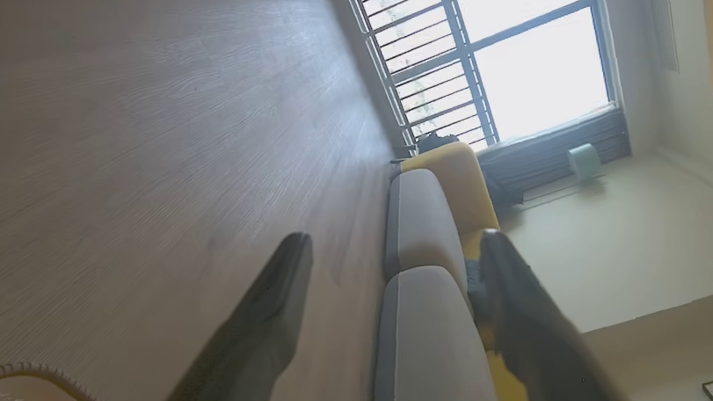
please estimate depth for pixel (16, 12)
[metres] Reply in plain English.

From where the picture was taken, pixel (16, 12) is about 0.699 metres away.

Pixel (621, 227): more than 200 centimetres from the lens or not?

Yes

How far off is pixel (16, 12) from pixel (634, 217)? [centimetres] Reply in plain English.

Taking depth into account, pixel (634, 217) and pixel (16, 12) are 343.7 centimetres apart.

